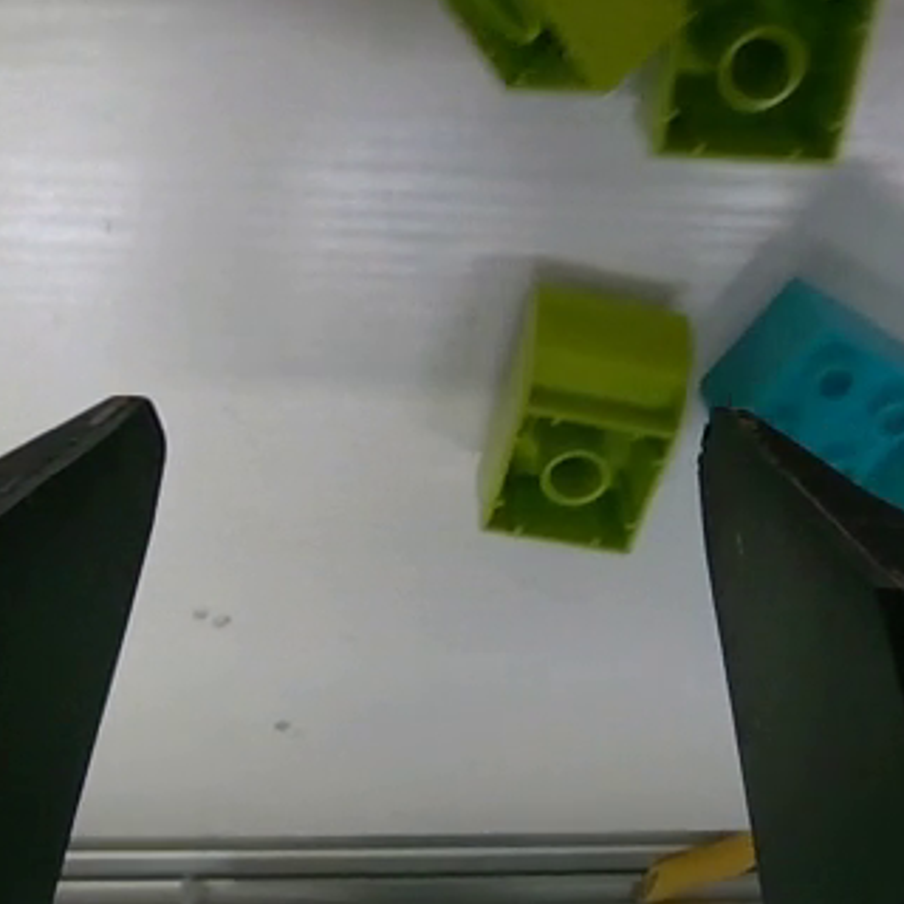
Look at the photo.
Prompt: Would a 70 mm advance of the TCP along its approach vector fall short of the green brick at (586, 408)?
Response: No

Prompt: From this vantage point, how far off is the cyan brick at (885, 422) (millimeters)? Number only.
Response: 213

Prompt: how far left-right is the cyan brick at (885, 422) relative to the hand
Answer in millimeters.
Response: right: 87

